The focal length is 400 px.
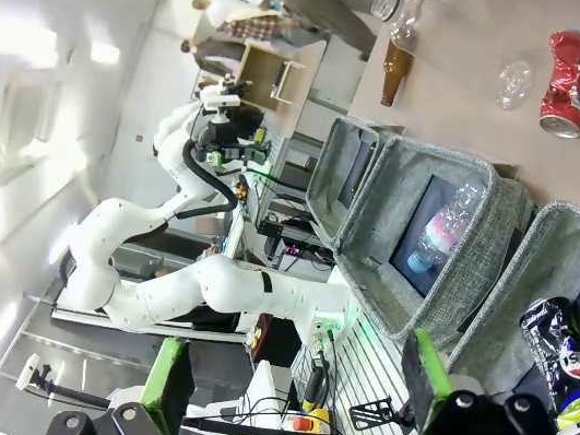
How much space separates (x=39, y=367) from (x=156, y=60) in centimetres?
492.1

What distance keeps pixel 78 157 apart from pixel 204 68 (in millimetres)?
1952

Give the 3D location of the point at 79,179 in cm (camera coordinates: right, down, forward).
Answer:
(-227.3, -42.8, 388.1)

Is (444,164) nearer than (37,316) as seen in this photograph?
Yes

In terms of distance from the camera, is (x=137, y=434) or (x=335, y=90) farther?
(x=335, y=90)

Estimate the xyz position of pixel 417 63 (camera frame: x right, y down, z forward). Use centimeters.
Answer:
(26.5, -32.0, 75.8)

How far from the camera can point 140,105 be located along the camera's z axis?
4829mm

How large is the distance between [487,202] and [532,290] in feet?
0.326

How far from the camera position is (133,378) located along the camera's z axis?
10.322 feet

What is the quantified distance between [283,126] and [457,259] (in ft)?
6.640

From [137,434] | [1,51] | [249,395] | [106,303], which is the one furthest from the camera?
[1,51]

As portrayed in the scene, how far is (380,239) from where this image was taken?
667 mm

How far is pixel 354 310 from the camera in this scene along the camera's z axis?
0.981 metres

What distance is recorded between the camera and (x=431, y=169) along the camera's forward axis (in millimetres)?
612

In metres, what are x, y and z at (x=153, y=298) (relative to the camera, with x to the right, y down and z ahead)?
(-0.338, 0.199, 0.930)

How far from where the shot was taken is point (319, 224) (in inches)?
32.95

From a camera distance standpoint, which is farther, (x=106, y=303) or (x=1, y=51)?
(x=1, y=51)

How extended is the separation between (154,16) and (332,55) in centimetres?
253.9

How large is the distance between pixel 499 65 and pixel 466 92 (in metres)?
0.080

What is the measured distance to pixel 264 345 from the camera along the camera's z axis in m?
2.291

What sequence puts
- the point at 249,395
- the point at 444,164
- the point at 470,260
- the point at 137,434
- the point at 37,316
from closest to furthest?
the point at 137,434 → the point at 470,260 → the point at 444,164 → the point at 249,395 → the point at 37,316

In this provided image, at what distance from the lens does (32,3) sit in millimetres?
2069

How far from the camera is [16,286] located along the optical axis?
2.876 meters
